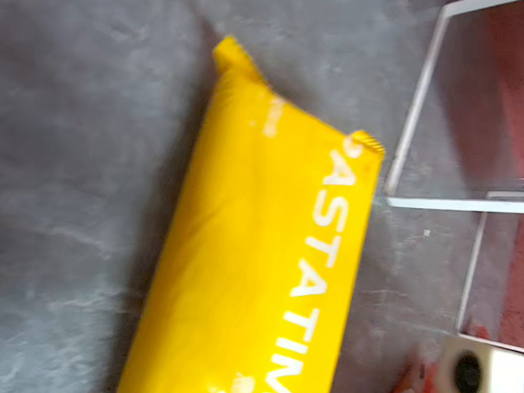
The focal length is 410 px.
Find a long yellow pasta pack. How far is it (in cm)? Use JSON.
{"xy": [227, 375], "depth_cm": 14.9}
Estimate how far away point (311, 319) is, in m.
0.166
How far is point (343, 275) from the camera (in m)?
0.173
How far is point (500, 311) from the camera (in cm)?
72.7
